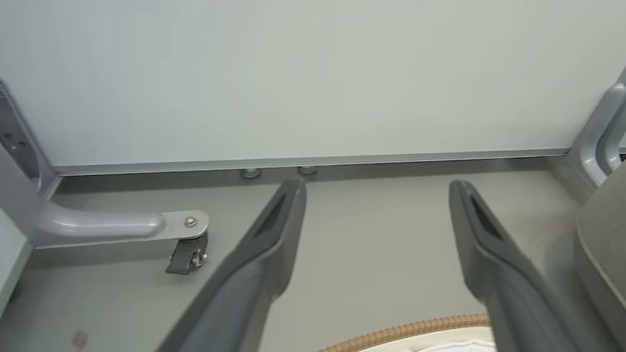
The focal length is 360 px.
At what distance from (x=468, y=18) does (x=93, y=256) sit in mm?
640

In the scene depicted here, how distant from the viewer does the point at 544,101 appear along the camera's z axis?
587 mm

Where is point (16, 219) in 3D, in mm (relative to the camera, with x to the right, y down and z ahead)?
(-339, 49, 452)

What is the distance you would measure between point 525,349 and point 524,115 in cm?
66.4

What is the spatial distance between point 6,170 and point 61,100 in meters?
0.125

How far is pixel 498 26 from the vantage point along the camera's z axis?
1.581ft

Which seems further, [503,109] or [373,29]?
[503,109]

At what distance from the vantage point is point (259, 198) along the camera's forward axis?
2.155 feet

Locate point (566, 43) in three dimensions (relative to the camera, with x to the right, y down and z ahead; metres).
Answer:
(0.402, -0.212, 0.510)

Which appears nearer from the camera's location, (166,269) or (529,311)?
(529,311)

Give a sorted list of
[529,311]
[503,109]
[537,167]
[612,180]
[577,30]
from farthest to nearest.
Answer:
1. [537,167]
2. [503,109]
3. [577,30]
4. [612,180]
5. [529,311]

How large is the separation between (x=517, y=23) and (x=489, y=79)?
0.092 meters

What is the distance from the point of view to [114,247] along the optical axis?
57.5 cm

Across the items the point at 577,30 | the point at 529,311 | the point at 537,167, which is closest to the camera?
the point at 529,311

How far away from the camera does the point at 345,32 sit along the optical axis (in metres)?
0.473

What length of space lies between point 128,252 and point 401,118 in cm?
46.6

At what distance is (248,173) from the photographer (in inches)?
27.14

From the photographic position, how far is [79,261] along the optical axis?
1.835 feet

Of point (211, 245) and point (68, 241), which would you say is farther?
point (211, 245)

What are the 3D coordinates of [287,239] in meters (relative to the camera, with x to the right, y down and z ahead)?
(-0.006, 0.015, 0.090)

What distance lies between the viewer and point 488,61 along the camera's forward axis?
1.713 feet

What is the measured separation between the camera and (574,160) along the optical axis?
26.25 inches

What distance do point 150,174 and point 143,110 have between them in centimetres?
18.9
